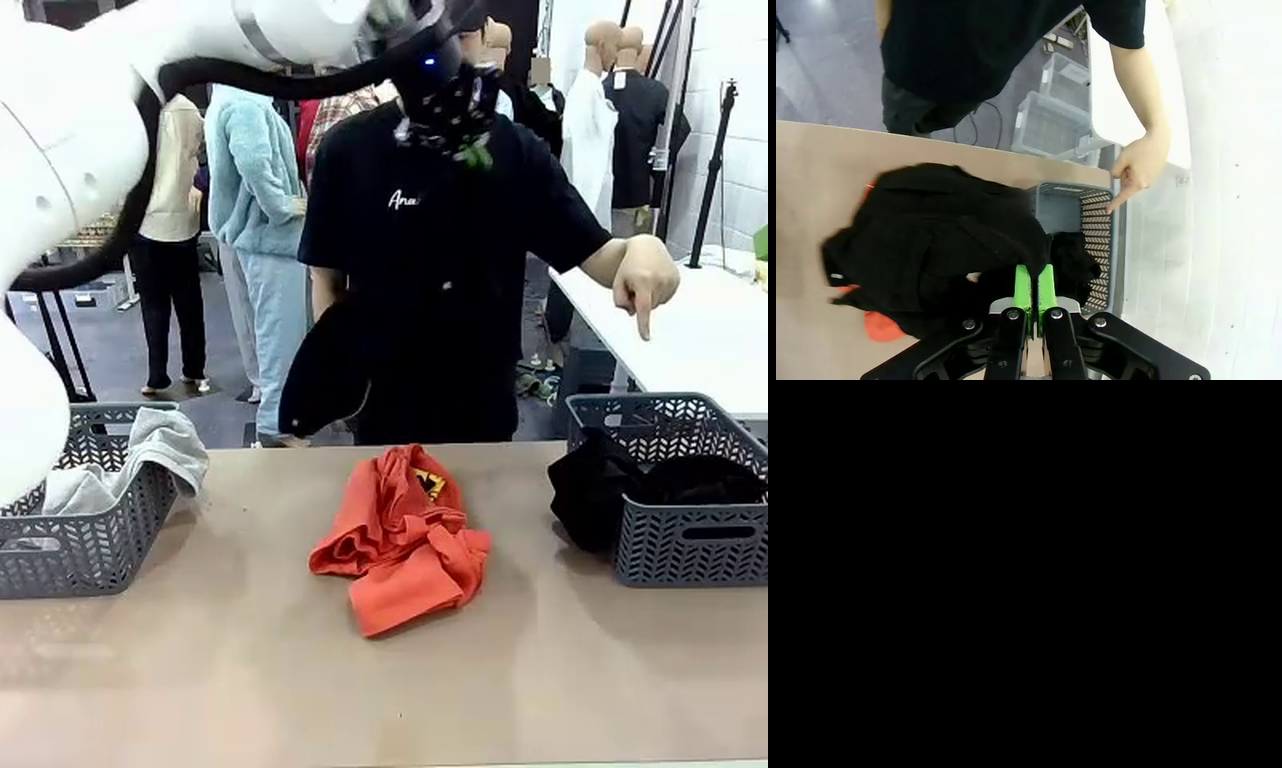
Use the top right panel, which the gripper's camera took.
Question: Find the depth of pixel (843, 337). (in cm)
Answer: Its depth is about 45.9 centimetres.

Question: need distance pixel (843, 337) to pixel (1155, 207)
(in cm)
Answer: Best guess: 185.4 centimetres.

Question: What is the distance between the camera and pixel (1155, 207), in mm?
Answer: Roughly 1806 millimetres from the viewpoint.

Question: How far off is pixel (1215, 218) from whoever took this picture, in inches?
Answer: Around 54.6 inches.

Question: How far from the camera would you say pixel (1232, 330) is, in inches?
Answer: Estimated at 44.7 inches.

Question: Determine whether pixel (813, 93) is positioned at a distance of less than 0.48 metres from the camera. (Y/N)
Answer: N

